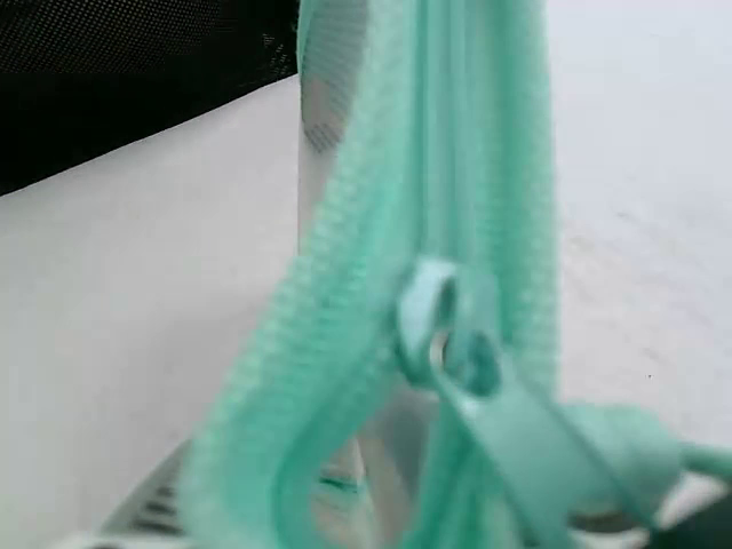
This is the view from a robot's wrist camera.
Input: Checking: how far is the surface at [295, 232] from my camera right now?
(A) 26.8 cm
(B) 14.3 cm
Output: A
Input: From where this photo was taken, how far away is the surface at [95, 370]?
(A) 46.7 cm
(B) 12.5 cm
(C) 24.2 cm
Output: C
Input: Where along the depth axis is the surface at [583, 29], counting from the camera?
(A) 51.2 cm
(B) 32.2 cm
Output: B
